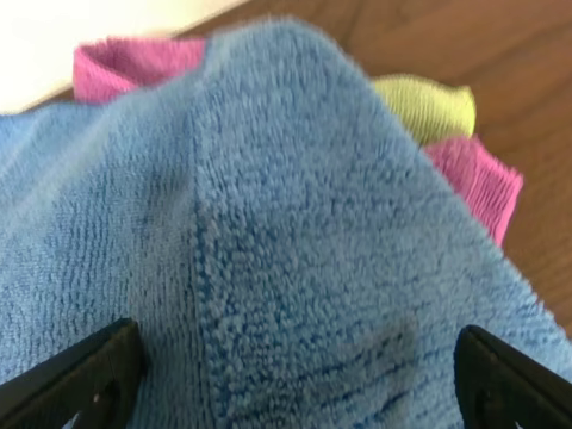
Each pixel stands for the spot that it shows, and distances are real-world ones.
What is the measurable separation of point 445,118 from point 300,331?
0.379 ft

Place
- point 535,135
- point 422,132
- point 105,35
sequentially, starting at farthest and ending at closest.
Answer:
point 105,35 → point 535,135 → point 422,132

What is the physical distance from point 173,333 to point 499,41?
218 millimetres

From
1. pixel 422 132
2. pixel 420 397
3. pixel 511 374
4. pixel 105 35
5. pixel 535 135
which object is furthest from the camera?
pixel 105 35

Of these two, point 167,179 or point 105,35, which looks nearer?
point 167,179

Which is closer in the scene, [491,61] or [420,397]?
[420,397]

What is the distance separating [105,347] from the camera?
0.078m

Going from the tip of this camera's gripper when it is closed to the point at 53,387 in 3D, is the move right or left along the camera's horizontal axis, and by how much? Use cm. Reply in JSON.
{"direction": "left", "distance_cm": 4.0}

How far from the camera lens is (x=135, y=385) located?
0.305 feet

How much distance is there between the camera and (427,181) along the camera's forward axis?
4.45 inches

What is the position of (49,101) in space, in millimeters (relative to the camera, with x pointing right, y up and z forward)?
(-136, 65, 224)

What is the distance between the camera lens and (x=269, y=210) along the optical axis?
9.8cm

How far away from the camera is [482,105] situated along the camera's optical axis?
0.634ft

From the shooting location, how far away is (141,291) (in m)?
0.098

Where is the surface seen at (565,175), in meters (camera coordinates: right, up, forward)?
(0.132, 0.018, 0.178)

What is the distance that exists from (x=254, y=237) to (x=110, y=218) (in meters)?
0.044

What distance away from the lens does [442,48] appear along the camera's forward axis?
8.11 inches

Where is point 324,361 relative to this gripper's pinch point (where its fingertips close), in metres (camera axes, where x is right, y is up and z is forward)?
(0.007, -0.001, -0.003)

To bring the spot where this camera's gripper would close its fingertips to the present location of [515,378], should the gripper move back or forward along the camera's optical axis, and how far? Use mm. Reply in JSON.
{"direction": "back", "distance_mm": 26}

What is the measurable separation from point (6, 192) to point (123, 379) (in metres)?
0.087

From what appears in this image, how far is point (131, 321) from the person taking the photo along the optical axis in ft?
0.305

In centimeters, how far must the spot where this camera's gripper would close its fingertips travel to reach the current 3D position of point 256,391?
1.3

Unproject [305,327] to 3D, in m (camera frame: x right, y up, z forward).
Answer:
(0.005, -0.027, 0.092)

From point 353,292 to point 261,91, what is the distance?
61mm

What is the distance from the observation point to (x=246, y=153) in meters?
0.103

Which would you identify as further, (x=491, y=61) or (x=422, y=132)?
(x=491, y=61)
